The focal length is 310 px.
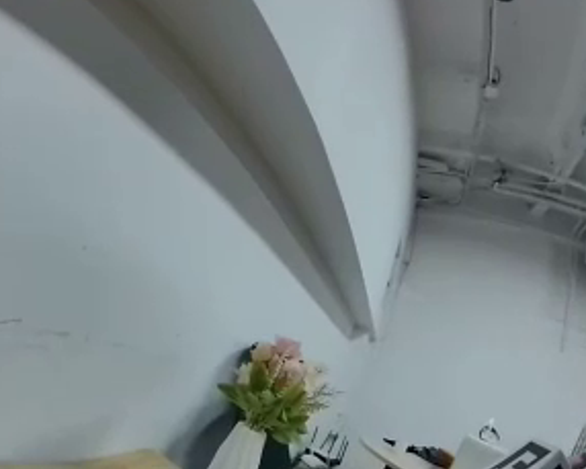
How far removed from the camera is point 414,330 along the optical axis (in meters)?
3.346

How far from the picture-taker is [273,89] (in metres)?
0.573

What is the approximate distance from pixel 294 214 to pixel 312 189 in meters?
0.179

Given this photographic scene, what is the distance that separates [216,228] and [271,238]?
0.279m

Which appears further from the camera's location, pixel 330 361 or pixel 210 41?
pixel 330 361

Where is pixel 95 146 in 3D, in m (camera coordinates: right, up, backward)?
(-0.259, 0.139, -0.381)

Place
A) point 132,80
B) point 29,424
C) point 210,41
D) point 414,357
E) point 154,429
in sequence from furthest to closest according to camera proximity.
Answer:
point 414,357
point 154,429
point 210,41
point 132,80
point 29,424

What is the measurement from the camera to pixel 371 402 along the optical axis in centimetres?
305.5

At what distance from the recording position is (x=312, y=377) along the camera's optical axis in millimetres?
447

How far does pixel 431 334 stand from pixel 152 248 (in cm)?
344.5

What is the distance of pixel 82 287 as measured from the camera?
0.371 m

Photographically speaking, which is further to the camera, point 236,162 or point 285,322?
point 285,322

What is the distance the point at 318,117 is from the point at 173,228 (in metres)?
0.356

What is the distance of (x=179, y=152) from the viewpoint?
0.540 meters

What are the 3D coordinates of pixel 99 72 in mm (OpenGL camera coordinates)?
(-243, 244, -375)

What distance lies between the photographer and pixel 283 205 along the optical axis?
97.1 centimetres

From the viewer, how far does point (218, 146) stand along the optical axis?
0.642m

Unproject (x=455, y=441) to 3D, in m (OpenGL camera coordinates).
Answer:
(1.822, -1.911, -2.763)

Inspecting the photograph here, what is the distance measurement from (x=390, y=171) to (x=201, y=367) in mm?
1376

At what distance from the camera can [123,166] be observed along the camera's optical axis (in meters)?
0.429

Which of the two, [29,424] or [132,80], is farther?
[132,80]

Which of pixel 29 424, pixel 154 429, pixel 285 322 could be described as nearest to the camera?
pixel 29 424

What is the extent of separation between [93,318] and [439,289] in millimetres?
3695
